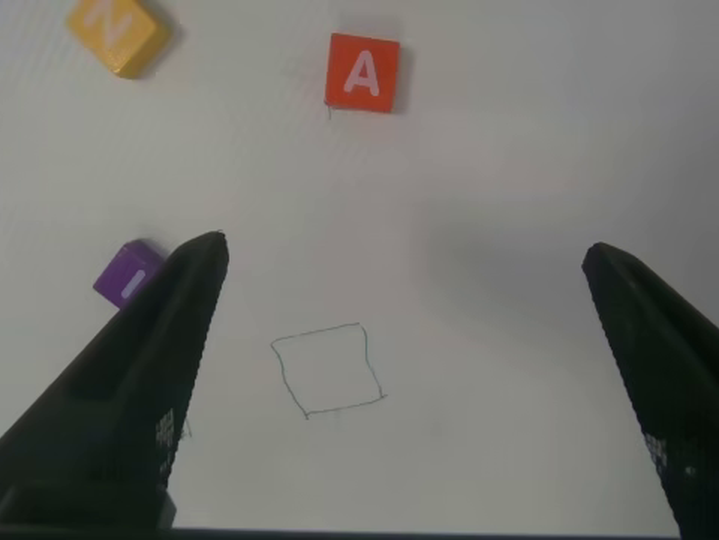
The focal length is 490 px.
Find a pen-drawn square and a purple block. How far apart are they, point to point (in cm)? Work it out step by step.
Pen-drawn square: pixel (330, 377), depth: about 26.7 cm
Purple block: pixel (134, 267), depth: about 23.4 cm
Difference across the image: about 11.0 cm
Depth difference = 26.7 - 23.4 = 3.3 cm
Total distance = sqrt(difference across the image^2 + depth difference^2) = sqrt(11.0^2 + 3.3^2) = 11.5 cm
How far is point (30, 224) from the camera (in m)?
0.246
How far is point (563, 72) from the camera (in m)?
0.227
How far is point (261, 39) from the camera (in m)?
0.223
